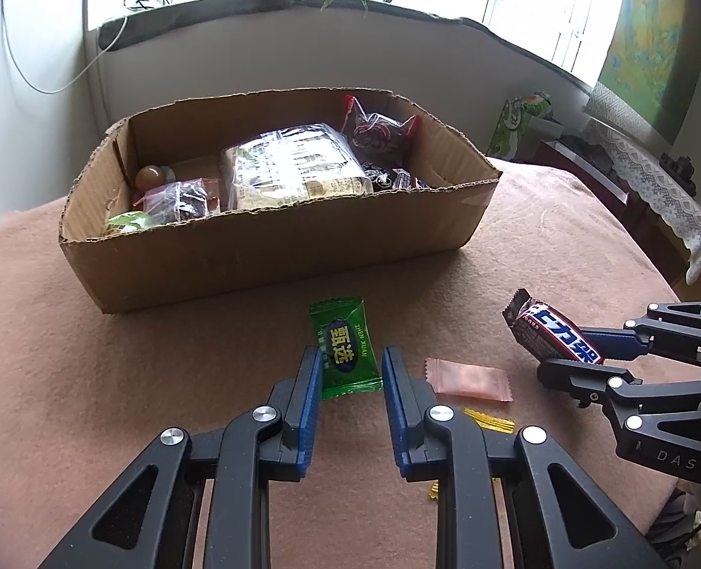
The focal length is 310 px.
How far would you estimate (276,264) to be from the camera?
0.515 feet

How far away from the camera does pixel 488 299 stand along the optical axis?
19.0 cm

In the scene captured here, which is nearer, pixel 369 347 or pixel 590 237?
pixel 369 347

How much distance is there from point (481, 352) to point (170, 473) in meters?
0.160

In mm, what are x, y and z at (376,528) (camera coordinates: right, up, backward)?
(11, -101, -98)

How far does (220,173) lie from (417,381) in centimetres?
22.6

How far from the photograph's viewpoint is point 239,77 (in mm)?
514

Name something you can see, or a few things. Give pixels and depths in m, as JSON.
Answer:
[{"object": "pink packet", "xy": [469, 380], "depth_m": 0.146}, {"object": "green candy packet", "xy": [346, 347], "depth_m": 0.126}, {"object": "cardboard box", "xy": [268, 249], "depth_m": 0.144}, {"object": "green tissue box", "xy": [519, 124], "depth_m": 0.724}]

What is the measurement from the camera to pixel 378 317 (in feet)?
0.559

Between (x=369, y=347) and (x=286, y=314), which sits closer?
(x=369, y=347)

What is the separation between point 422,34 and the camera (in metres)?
0.536

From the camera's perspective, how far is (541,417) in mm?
136

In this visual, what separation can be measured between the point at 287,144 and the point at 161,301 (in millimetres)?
133

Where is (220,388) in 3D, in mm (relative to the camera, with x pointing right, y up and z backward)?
(-61, -49, -131)

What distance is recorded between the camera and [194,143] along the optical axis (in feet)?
0.752

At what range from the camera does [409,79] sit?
0.631 metres

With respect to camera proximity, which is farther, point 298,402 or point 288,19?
point 288,19

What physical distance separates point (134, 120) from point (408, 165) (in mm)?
250
